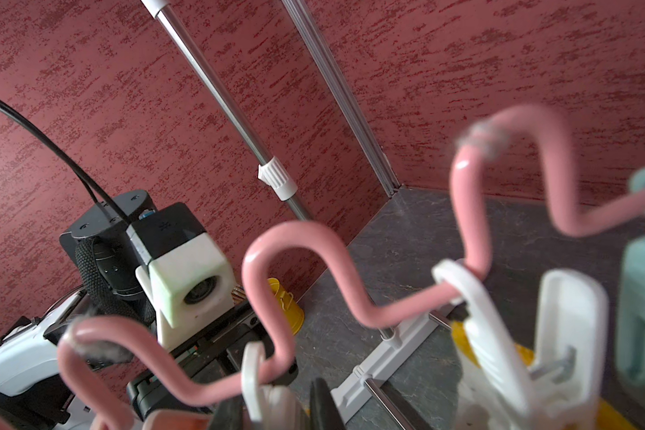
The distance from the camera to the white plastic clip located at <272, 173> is 38cm.
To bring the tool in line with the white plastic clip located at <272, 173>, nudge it left.
